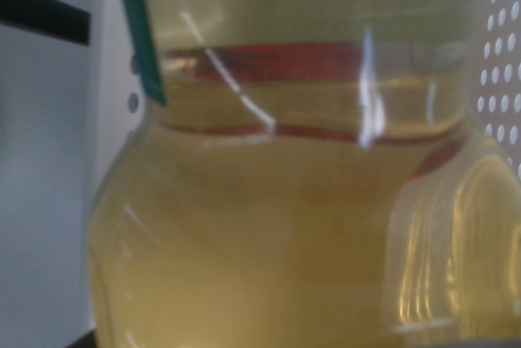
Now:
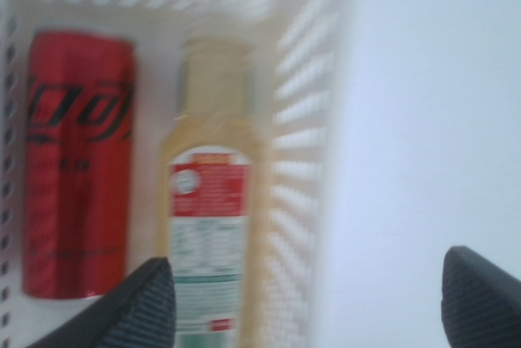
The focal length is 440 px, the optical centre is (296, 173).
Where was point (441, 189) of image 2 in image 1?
out of view
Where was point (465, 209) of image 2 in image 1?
out of view
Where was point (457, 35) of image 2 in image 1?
out of view
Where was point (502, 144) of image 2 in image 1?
out of view
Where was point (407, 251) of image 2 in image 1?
out of view
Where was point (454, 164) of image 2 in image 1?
out of view
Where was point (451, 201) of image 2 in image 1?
out of view
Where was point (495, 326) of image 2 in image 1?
on the gripper
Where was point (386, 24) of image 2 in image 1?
out of view
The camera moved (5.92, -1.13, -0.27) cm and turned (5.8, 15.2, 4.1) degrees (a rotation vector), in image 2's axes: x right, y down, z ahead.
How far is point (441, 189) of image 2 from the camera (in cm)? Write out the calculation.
Same point in image 1: out of view, so can't triangulate
Estimated depth ≈ 31.5 cm
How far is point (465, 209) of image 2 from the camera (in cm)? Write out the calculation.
Same point in image 1: out of view, so can't triangulate
Estimated depth ≈ 31.7 cm
